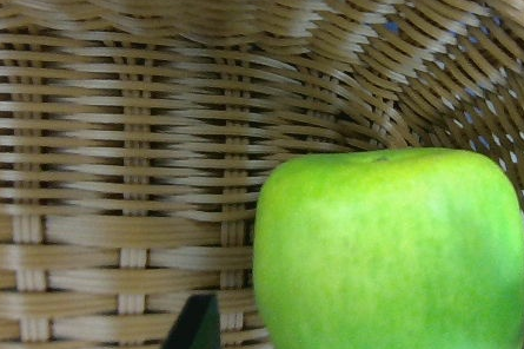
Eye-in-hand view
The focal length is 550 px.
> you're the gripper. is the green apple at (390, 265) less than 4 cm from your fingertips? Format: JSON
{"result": true}
